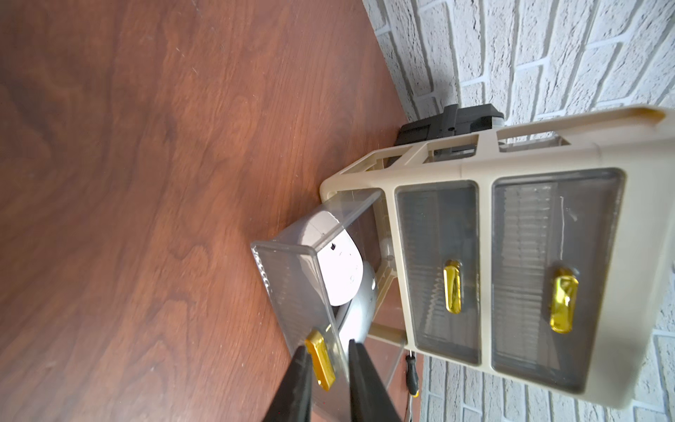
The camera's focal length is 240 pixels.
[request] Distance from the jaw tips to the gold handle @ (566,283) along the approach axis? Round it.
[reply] That'd be 0.07 m.
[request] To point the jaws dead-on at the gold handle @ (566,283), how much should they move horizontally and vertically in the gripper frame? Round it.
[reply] It's 0.17 m to the right and 0.03 m down.
